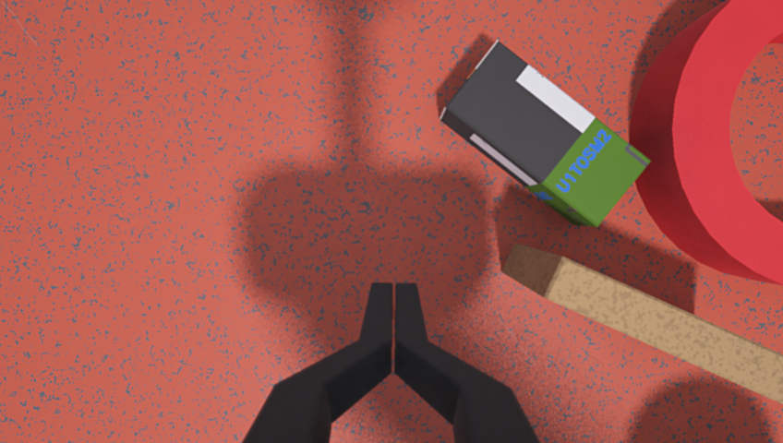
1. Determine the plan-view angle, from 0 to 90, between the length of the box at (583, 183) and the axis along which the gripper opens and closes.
about 37 degrees
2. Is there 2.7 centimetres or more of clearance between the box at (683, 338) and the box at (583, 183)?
no
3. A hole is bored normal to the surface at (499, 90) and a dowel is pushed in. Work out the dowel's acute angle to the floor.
about 90 degrees
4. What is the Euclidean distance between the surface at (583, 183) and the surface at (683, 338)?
about 5.6 centimetres
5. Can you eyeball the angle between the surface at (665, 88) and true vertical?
about 0 degrees
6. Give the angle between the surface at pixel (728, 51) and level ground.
about 0 degrees
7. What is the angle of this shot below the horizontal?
about 88 degrees
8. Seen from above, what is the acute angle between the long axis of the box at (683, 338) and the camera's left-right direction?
about 24 degrees
